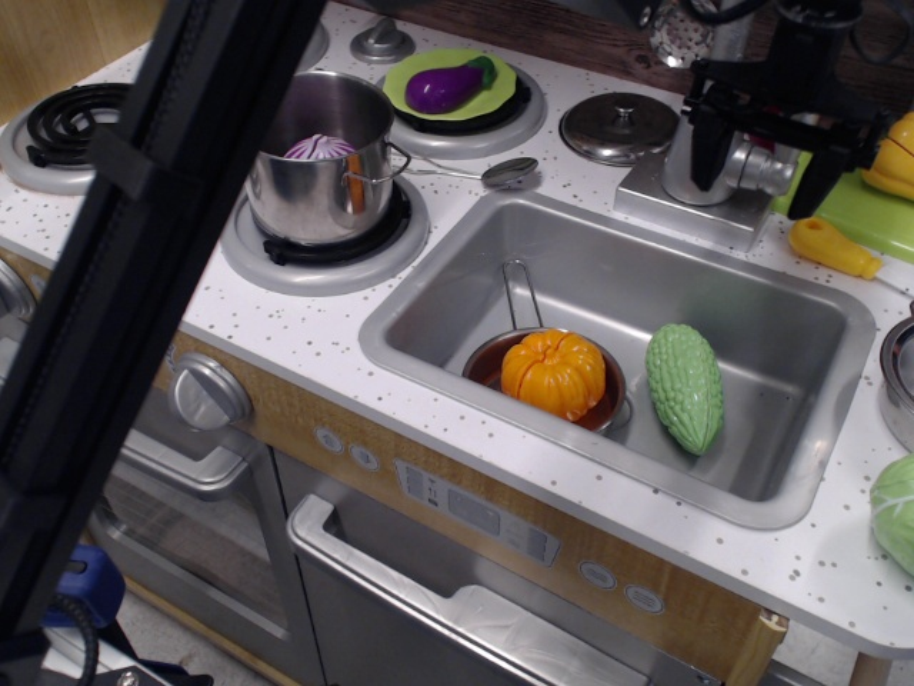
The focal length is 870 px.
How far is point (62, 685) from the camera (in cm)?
26.0
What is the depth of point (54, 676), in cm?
26.2
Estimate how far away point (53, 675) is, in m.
0.262
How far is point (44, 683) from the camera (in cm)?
26.0
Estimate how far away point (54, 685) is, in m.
0.260
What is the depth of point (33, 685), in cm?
26.0
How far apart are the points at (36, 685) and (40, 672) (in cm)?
0.4
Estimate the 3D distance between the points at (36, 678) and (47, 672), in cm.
0.3
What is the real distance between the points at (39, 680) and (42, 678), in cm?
0.1
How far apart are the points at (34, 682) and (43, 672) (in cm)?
0.3
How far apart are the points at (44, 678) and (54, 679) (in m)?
0.003
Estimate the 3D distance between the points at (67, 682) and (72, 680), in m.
0.001
